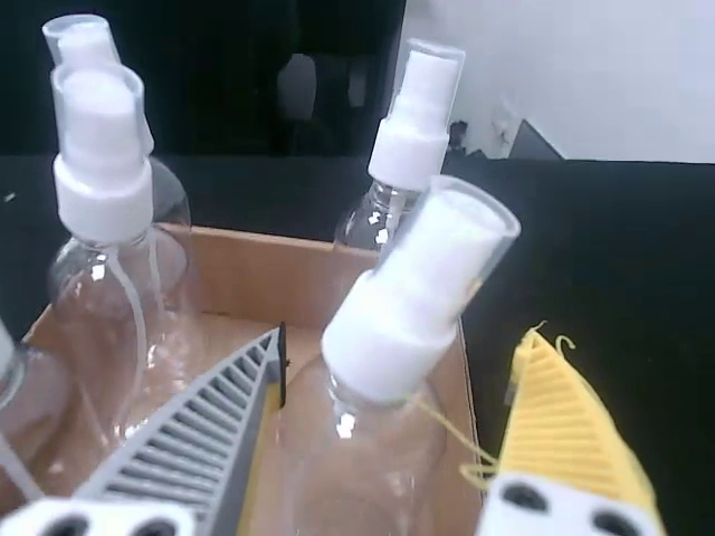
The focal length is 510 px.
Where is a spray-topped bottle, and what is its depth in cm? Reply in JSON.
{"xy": [413, 134], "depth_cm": 15.6}
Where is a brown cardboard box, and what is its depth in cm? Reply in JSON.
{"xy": [264, 281], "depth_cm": 24.0}
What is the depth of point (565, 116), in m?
1.238
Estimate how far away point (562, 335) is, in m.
0.291
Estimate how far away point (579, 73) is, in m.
1.170
